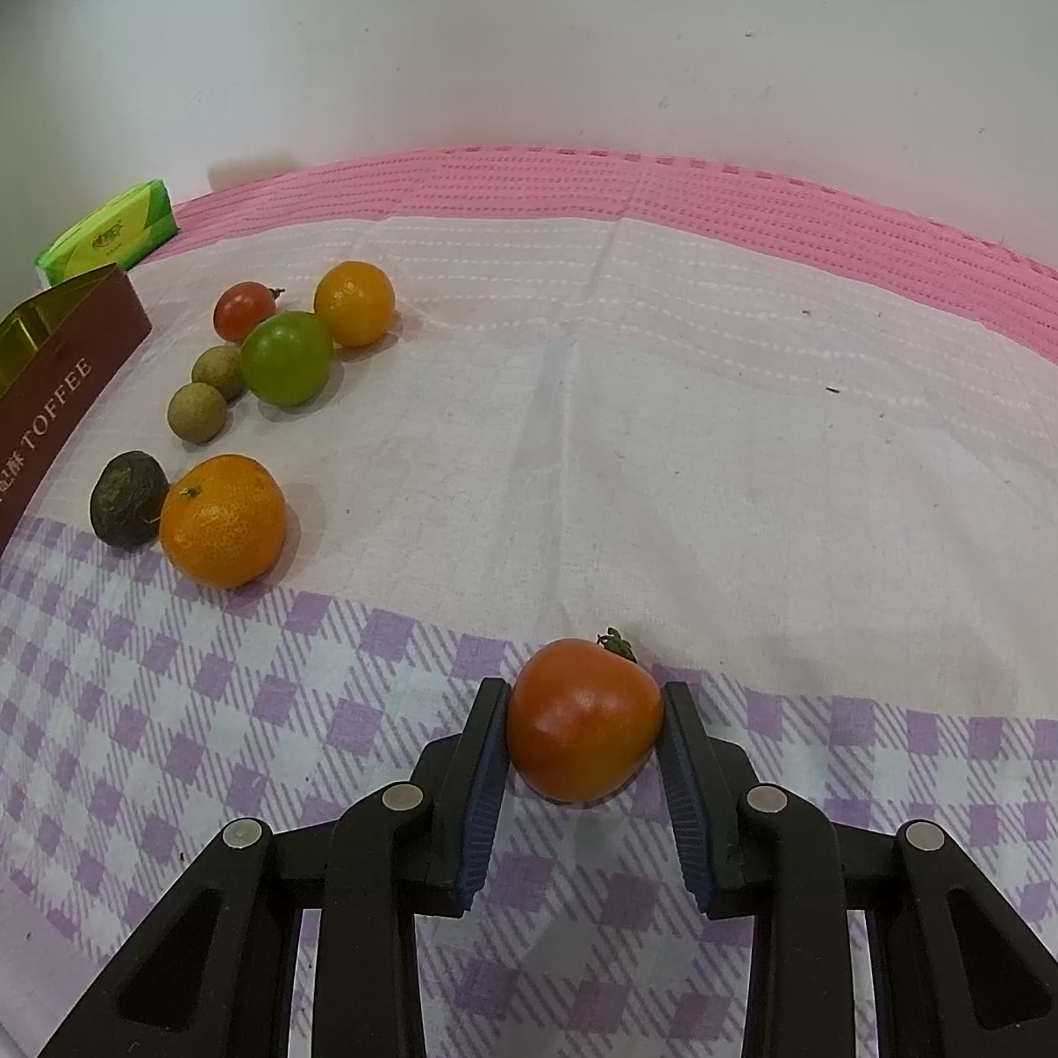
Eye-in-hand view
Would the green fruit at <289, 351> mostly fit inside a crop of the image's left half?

Yes.

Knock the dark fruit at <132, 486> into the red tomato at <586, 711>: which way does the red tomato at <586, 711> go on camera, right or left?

Right.

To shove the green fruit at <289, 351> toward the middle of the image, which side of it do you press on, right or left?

Left.

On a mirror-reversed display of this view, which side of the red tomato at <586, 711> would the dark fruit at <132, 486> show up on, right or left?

Right.

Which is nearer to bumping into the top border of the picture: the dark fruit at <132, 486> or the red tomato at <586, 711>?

The dark fruit.

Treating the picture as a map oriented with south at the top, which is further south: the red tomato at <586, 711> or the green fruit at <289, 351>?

The green fruit.

